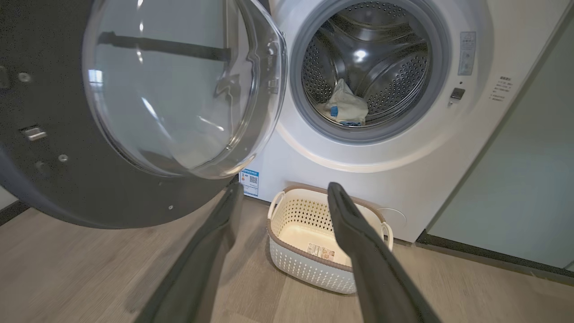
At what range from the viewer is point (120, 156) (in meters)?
0.252

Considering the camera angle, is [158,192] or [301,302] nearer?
[158,192]

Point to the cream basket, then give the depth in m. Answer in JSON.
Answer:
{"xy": [310, 269], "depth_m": 0.510}

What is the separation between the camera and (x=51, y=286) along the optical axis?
0.535m

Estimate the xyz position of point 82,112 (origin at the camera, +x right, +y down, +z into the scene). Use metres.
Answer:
(-0.196, -0.043, 0.204)

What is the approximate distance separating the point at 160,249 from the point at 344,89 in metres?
0.756

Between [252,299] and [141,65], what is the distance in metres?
0.546

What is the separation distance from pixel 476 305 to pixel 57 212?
0.894m

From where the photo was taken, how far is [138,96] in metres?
0.254

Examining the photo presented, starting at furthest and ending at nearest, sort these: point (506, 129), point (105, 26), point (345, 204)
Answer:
1. point (506, 129)
2. point (105, 26)
3. point (345, 204)

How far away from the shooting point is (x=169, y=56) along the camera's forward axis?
0.916 ft

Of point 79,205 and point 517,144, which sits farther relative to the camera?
point 517,144

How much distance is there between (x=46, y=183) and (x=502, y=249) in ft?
3.191

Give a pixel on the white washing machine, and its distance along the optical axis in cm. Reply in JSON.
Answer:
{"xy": [403, 179], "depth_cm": 57.2}

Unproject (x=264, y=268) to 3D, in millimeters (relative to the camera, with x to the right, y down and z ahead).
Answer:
(-58, 308, 605)

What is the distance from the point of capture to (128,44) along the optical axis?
9.02 inches

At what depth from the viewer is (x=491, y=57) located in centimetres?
38.2

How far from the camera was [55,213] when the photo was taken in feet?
0.698

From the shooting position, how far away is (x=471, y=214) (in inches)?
22.34
